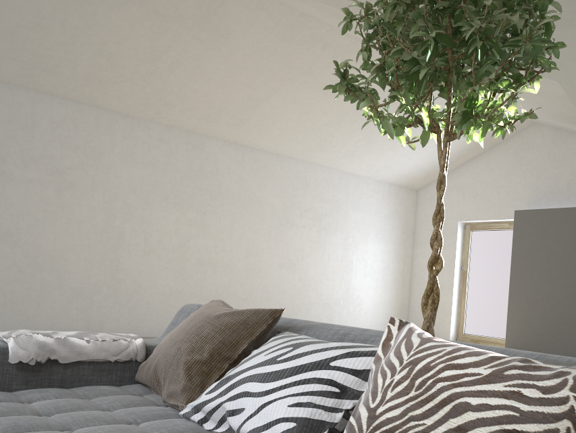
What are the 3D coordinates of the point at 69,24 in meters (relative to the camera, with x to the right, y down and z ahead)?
(-2.14, -1.88, 6.33)

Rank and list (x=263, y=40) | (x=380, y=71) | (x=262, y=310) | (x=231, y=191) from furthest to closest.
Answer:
(x=231, y=191) → (x=263, y=40) → (x=380, y=71) → (x=262, y=310)

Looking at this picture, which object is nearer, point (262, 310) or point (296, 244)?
point (262, 310)

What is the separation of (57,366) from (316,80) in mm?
6238

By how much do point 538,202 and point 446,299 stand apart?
2.31 m

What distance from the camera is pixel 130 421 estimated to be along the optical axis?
158 cm

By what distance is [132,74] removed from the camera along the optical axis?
7136 mm

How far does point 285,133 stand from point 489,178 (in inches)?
144

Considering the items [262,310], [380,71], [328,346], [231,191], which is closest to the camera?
[328,346]

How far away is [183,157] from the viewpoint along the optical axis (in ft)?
27.1

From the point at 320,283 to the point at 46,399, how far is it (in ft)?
26.2

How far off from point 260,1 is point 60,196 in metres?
3.19

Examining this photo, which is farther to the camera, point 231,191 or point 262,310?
point 231,191

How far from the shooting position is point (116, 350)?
2.07 meters

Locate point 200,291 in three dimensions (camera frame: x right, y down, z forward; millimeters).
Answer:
(-1199, 1034, 8320)

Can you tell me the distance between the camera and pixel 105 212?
7.58 m

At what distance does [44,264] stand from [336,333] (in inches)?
242

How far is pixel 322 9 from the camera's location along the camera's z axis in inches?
235

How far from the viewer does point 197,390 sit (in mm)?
1698

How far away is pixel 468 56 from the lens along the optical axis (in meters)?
1.80

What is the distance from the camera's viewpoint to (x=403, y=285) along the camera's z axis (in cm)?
1088

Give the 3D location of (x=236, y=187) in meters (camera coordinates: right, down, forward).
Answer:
(-0.73, -0.41, 8.77)
